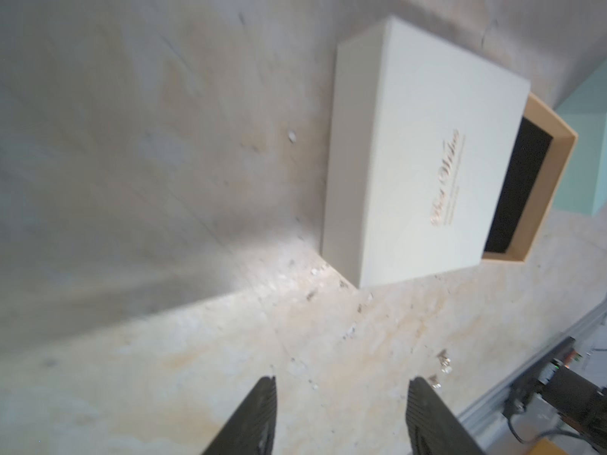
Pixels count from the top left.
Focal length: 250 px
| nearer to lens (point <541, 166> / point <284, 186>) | point <284, 186> |
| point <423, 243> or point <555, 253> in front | point <423, 243> |
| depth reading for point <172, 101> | 95 millimeters |
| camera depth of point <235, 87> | 101 millimeters |
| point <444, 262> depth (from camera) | 120 millimeters |
